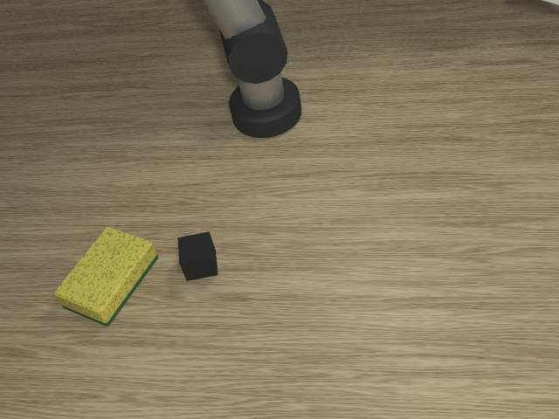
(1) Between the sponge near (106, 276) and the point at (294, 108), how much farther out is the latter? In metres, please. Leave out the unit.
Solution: 0.140
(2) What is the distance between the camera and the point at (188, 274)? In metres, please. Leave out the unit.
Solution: 0.772
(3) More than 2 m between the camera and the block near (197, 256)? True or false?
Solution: False
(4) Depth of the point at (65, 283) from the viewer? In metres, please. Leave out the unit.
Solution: 0.764
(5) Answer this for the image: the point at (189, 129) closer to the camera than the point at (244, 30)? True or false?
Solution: False
